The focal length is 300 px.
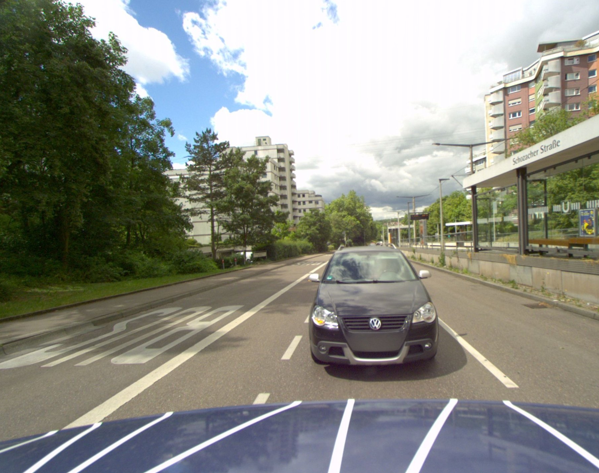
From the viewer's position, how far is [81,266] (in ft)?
52.9

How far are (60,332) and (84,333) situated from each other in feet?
1.31

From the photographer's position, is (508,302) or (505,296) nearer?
(508,302)

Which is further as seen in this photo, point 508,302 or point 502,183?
point 502,183

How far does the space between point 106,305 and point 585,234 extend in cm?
2649

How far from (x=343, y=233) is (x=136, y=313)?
2573 inches

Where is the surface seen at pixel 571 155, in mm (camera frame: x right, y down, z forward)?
(5991, -1800, 5776)

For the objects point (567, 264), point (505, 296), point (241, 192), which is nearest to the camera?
point (567, 264)

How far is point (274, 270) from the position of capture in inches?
830

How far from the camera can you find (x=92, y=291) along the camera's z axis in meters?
13.1

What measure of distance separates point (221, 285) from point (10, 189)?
6943mm

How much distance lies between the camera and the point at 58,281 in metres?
15.0

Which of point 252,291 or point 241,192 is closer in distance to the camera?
point 252,291

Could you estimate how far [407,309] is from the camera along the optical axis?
11.3 ft

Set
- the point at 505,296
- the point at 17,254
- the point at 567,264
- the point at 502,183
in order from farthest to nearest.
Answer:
the point at 17,254 > the point at 502,183 > the point at 505,296 > the point at 567,264

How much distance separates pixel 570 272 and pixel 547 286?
1023 millimetres

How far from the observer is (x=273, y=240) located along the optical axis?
28.5m

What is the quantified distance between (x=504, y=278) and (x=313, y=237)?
134 ft

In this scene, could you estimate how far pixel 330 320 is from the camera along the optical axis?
3.47 metres

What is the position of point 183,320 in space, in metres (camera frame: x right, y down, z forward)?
(-2.63, 2.00, 7.72)

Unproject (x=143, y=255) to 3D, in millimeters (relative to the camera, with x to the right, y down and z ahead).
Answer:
(-9238, 1245, 20619)

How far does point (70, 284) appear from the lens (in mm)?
15212

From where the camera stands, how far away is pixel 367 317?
339 centimetres
